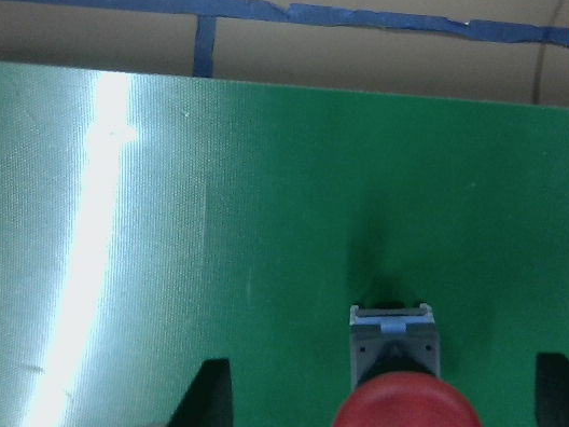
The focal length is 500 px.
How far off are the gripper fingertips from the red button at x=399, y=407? Around 1.3cm to the red button at x=399, y=407.
